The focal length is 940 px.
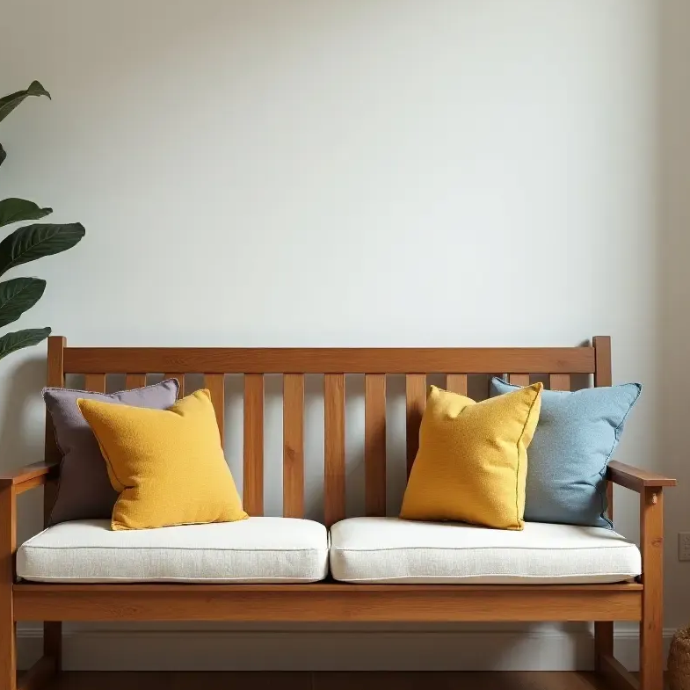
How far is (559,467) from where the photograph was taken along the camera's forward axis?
2.59 metres

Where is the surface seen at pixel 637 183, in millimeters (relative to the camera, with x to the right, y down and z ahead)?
(914, -505, 2976)

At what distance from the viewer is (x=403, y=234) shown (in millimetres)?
2962

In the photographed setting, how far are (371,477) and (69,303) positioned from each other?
1080mm

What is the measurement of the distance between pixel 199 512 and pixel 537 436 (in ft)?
3.13

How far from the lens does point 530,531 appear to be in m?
2.46

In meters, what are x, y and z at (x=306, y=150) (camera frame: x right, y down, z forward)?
(-0.12, -0.60, 2.96)

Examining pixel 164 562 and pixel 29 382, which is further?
pixel 29 382

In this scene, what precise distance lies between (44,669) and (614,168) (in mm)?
2291

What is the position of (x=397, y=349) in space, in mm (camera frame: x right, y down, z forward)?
(158, 14, 2842)

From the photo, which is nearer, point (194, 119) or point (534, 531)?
point (534, 531)

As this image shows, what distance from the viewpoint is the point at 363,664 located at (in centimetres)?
288

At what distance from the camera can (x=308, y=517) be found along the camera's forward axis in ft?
9.67

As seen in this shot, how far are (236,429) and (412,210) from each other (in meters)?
0.88

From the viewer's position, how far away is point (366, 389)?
2.85 metres

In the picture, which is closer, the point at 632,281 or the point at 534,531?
the point at 534,531

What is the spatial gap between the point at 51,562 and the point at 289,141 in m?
1.45

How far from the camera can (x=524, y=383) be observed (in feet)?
9.39

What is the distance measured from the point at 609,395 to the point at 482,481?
1.58 feet

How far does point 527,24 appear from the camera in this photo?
2972 millimetres

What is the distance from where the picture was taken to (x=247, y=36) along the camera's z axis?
2948 mm
